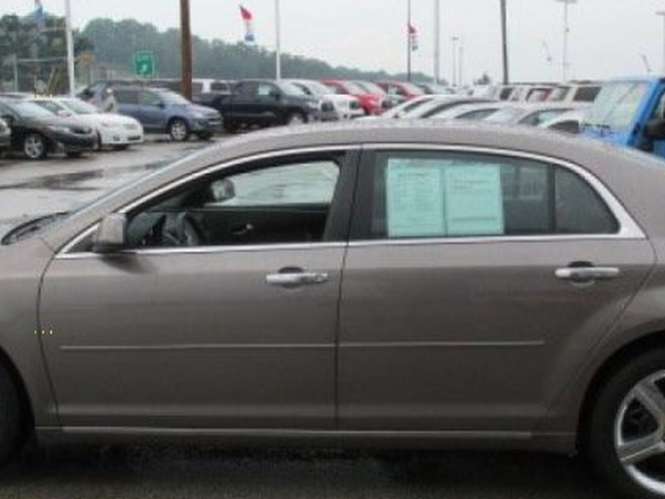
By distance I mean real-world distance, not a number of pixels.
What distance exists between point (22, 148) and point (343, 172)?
22947 mm

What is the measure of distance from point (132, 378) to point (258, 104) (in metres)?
31.5

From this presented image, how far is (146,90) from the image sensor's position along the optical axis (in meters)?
32.7

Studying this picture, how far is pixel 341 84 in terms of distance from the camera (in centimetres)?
4705

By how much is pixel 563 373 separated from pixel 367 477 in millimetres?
1076

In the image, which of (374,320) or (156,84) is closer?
(374,320)

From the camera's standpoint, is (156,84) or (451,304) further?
(156,84)

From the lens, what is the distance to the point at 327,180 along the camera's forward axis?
14.4 feet

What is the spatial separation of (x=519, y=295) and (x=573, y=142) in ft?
2.51

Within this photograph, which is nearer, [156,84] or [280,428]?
[280,428]

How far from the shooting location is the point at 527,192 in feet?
13.6

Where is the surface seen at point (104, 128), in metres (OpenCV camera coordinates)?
(-6.12, -3.25, 27.25)

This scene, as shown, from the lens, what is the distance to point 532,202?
13.6ft

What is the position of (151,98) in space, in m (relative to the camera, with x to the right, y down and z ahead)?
(-5.80, -4.84, 32.52)

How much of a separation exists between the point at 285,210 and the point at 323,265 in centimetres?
55

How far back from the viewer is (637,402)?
160 inches

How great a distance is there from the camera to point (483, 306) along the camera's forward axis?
4.01 m

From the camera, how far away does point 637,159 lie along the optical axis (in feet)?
14.1

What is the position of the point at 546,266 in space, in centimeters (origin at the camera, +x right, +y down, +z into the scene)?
(85, 7, 401)

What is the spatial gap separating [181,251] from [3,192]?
14086mm

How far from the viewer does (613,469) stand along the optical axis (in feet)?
13.4
